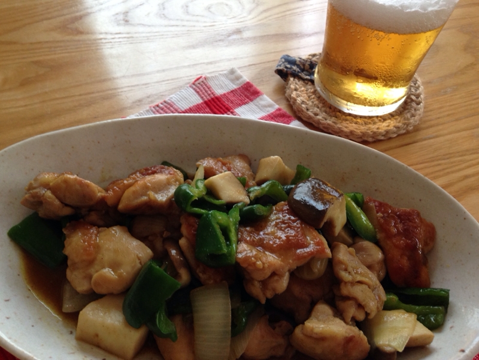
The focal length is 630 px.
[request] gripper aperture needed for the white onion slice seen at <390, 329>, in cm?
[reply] Just about 2.9 centimeters.
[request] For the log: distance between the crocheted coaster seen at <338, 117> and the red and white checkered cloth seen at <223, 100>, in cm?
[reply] roughly 9.6 centimeters
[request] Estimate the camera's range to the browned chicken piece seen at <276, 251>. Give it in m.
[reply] Around 0.352 meters.
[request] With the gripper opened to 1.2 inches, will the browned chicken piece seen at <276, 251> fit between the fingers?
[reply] No.
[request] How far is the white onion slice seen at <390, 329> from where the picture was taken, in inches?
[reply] Maybe 13.8 inches.
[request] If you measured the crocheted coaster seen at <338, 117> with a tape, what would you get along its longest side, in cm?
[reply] Approximately 12.4 centimeters.
